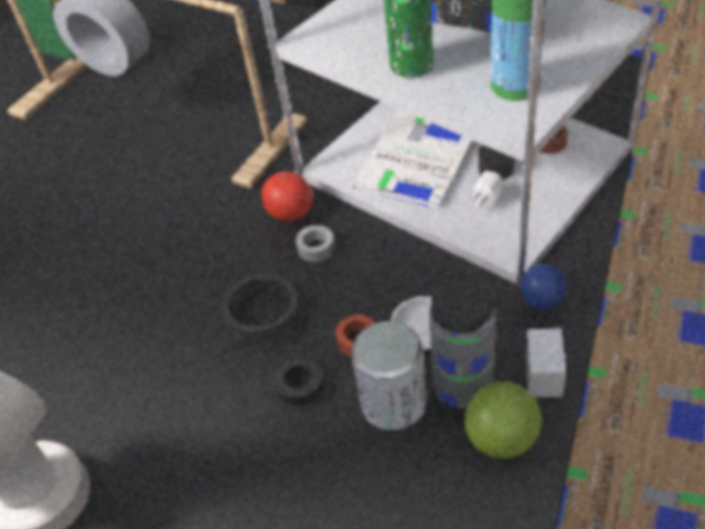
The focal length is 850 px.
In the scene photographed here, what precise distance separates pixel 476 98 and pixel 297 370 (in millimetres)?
377

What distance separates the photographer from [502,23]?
901 mm

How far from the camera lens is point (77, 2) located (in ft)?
3.894

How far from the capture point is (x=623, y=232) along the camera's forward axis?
234.6cm

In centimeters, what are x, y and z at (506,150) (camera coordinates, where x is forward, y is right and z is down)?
(92.6, 17.1, -12.6)

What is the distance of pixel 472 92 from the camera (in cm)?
98.3

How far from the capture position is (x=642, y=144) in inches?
101.94

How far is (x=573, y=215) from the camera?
1127 millimetres

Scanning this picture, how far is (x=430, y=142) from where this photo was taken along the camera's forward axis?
122.8 cm

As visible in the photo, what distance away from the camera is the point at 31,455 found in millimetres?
867

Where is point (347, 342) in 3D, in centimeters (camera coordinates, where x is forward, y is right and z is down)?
(101.2, -0.3, 9.2)

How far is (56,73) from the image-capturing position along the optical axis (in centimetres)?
144.9

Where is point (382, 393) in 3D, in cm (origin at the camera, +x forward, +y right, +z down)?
(88.8, 3.3, 13.6)
